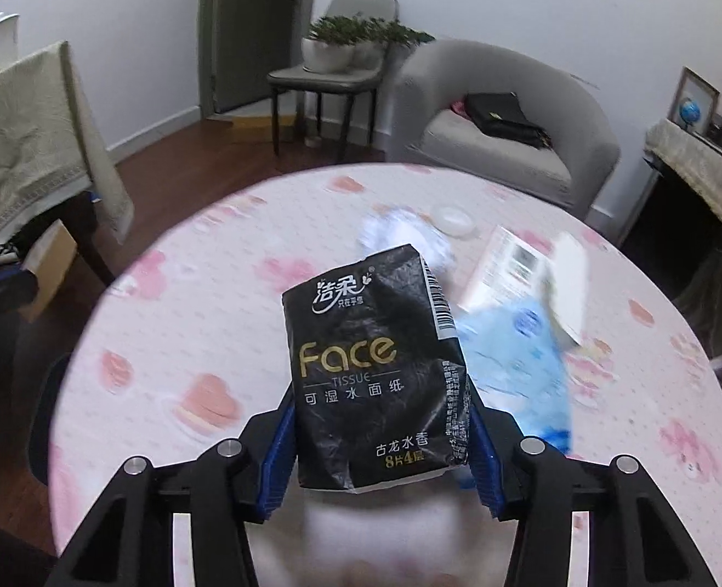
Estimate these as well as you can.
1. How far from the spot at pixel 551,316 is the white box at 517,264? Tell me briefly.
roughly 2.2 inches
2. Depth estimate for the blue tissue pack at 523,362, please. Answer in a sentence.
I'd estimate 4.8 inches.
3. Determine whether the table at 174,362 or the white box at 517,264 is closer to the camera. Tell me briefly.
The table, it seems.
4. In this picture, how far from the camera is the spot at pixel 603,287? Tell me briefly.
Looks like 9.0 inches.
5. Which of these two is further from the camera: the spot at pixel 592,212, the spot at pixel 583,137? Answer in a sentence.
It would be the spot at pixel 592,212.
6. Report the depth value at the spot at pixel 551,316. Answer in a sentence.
That's 5.0 inches.
